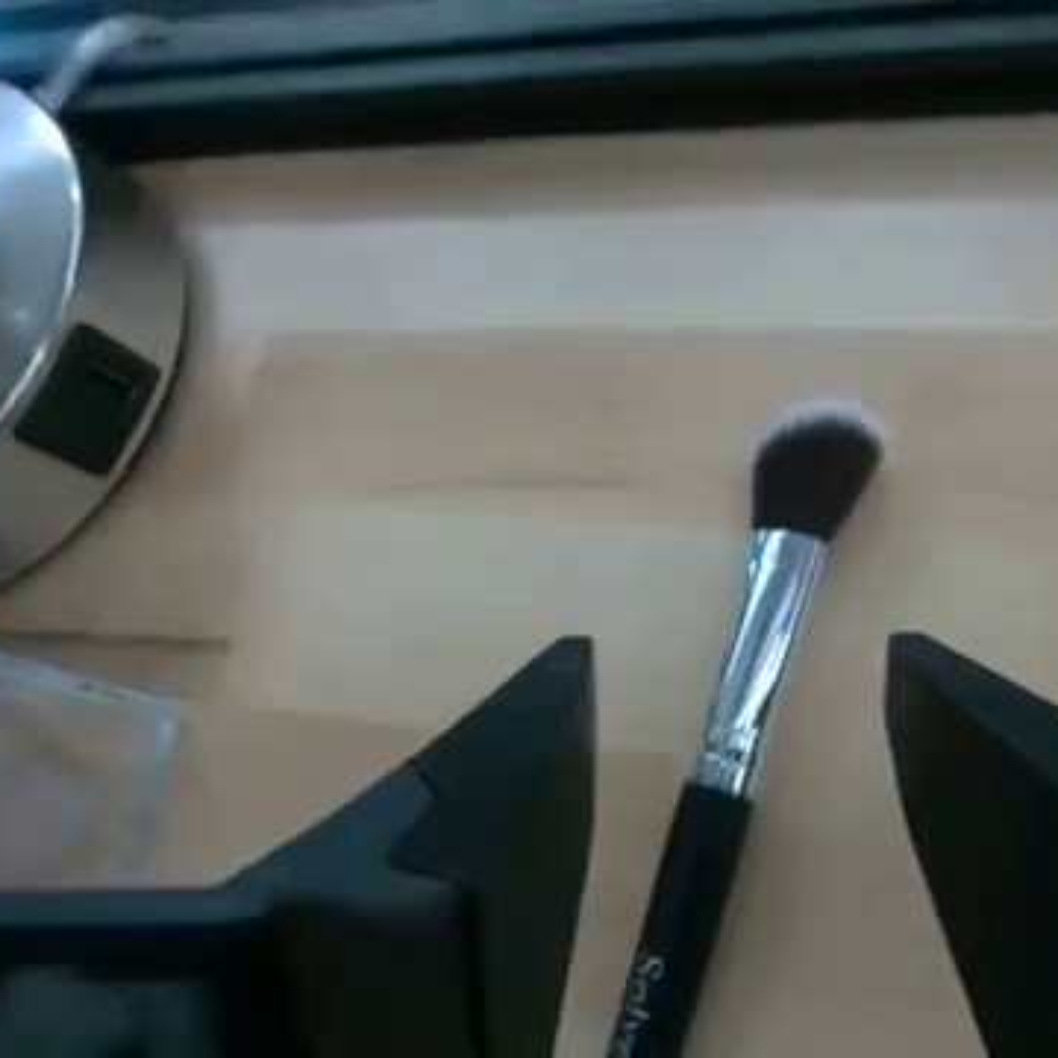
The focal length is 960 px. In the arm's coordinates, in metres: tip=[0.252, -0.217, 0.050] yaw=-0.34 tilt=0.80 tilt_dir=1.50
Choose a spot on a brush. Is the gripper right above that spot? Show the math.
Brush: pixel (759, 636)
Spot straight below the gripper: (828, 767)
Gap right in the image ~ -0.010 m
Gap up in the image ~ 0.021 m
Image right, in the arm's axes = (cos(yaw), sin(yaw)) = (cos(-0.34), sin(-0.34)) = (0.943, -0.333)
Image up, in the arm's axes = (-sin(yaw), cos(yaw)) = (0.333, 0.943)
Move = gap right * image right + gap up * image up = -0.010 * (0.943, -0.333) + 0.021 * (0.333, 0.943) = (-0.002, 0.023) m
Target = tip + move = (0.252, -0.217) + (-0.002, 0.023) = (0.250, -0.194) m
Distance to move = sqrt((-0.002)**2 + 0.023**2) = 0.023 m
Lined up (within 0.02 m)? 0.023 >= 0.02, so no
